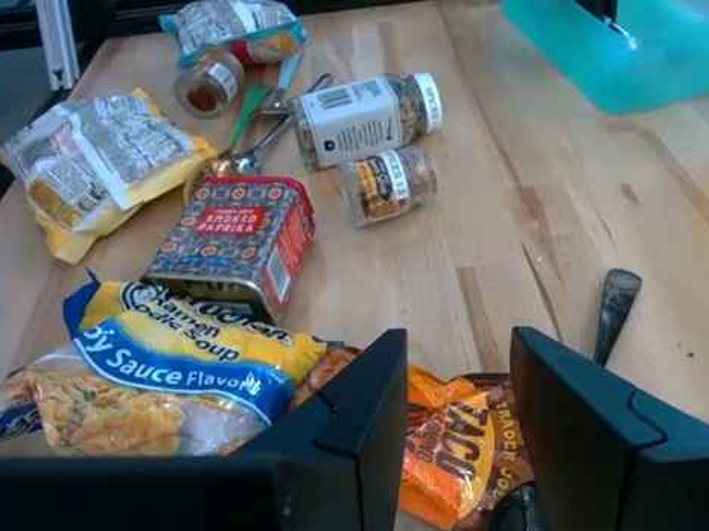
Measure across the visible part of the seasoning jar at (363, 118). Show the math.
Actual size ~ 10.5 cm
Edges: (296, 135), (438, 100)
Size in the image = sqrt((438 - 296)**2 + (135 - 100)**2) = 146 px
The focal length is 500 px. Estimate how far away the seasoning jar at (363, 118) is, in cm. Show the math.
Distance from the camera = focal length * actual size / size in the image = 500 * 10.5 / 146 = 36.0 cm
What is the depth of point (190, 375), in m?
0.21
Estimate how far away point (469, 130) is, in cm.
39.2
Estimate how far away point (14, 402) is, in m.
0.18
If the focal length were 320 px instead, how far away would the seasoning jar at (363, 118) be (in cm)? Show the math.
Distance from the camera = focal length * actual size / size in the image = 320 * 10.5 / 146 = 23.0 cm
